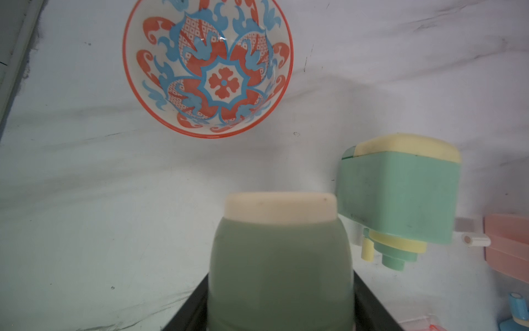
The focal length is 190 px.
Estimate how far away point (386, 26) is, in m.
0.210
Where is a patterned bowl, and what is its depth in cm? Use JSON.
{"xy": [209, 65], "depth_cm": 17.7}
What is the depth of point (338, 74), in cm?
20.1
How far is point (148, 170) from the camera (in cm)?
17.8
